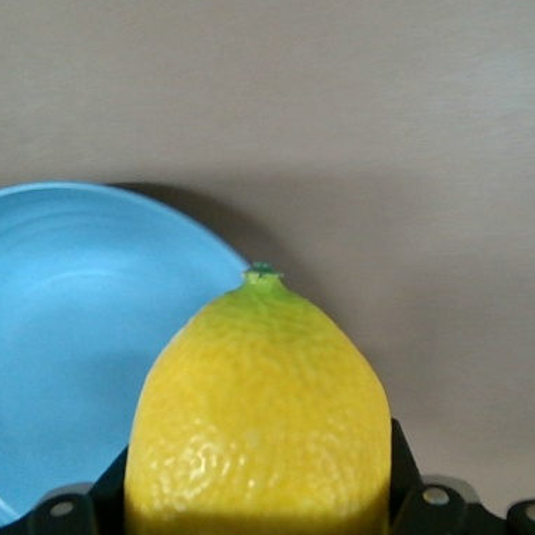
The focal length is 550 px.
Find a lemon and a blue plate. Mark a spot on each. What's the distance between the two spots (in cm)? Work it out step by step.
Lemon: at (256, 479), depth ≈ 10.5 cm
Blue plate: at (17, 324), depth ≈ 24.9 cm
Difference in the image plane ≈ 12.3 cm
Depth difference = 24.9 - 10.5 = 14.4 cm
Total distance = sqrt(difference in the image plane^2 + depth difference^2) = sqrt(12.3^2 + 14.4^2) = 18.9 cm
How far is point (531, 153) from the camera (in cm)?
21.9
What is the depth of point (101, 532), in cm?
10.7
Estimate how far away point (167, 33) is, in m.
0.228
